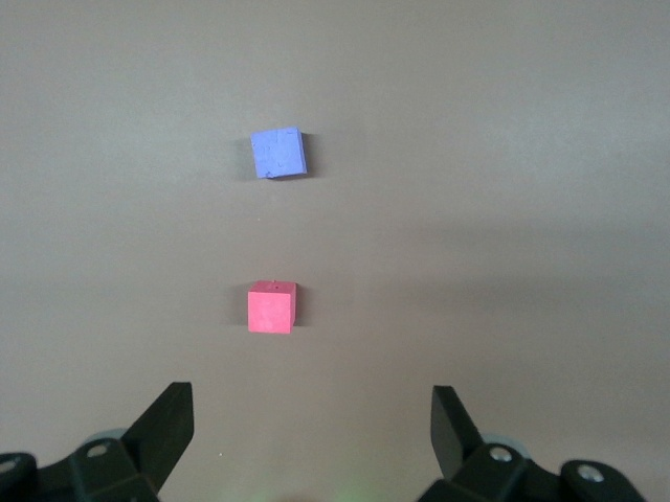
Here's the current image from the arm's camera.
How should I move, left or right, to get my gripper in line with the purple-blue cube at (277, 146)? It's left for the purple-blue cube at (277, 146).
How should I move, left or right, to get my gripper in line with the red-pink cube at (270, 297)? It's left for the red-pink cube at (270, 297).
What is the depth gap between the gripper fingertips and the red-pink cube at (270, 297), along the approach direction only? About 39.7 cm.
in my own camera frame should I move up or down so I'm pointing straight at the purple-blue cube at (277, 146) Up, in the camera frame.
Along the direction of approach, how far does the purple-blue cube at (277, 146) lie ahead of the tips? Roughly 37.7 cm.
